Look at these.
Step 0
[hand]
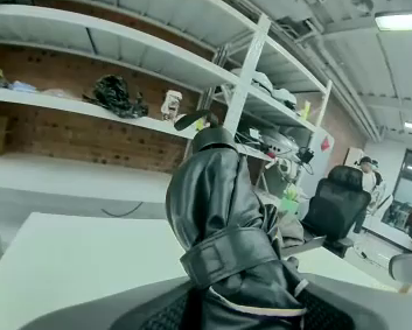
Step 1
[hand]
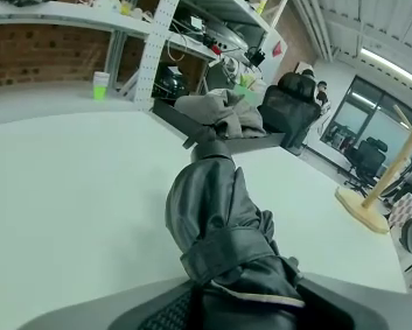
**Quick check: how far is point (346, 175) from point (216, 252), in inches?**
Straight line: 191.0 inches.

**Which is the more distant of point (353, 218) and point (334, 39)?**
That's point (334, 39).

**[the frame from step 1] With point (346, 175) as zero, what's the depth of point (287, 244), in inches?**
-131.7 inches, approximately.

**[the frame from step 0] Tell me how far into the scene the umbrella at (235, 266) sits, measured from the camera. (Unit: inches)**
Close to 3.0 inches.

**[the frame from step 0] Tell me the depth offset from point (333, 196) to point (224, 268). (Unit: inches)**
-46.1 inches.

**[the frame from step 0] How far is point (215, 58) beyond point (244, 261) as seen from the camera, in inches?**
My estimate is 59.6 inches.

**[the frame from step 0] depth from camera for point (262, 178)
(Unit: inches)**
The depth is 83.3 inches.

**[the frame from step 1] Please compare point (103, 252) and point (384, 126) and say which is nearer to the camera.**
point (103, 252)

